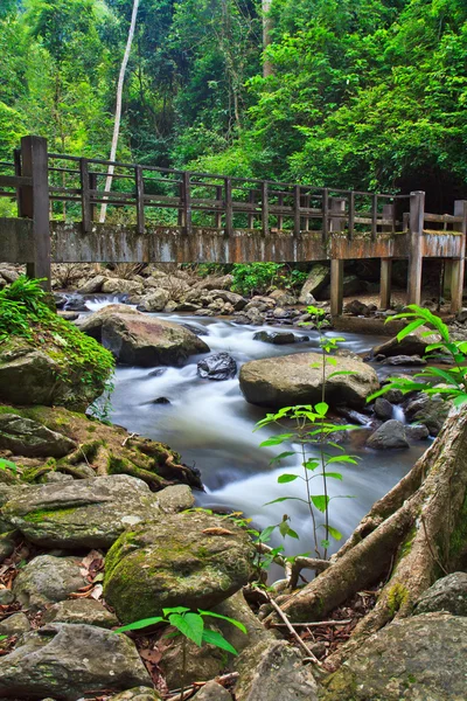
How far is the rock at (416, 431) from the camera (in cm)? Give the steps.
Edges: (406, 432), (429, 433)
Actual span ≈ 35.6 cm
Span in the image = √((429 − 406)² + (433 − 432)²) = 23 px
Focal length ≈ 560 px
Distance = focal length × actual span / span in the image = 560 × 35.6 / 23 = 866.8 cm
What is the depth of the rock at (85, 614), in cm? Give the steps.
Edges: (43, 614), (118, 620)
Actual span ≈ 36.0 cm
Span in the image = √((118 − 43)² + (620 − 614)²) = 75 px
Distance = focal length × actual span / span in the image = 560 × 36.0 / 75 = 268.8 cm
